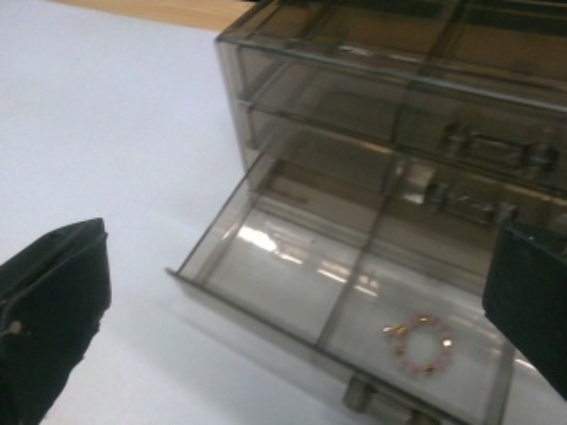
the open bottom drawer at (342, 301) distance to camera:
8in
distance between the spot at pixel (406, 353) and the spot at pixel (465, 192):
3in
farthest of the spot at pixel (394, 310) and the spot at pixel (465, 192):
the spot at pixel (394, 310)
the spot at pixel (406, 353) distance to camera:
7in
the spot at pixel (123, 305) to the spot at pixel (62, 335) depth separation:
5in
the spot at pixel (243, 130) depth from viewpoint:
8in
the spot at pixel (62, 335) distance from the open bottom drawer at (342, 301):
6in
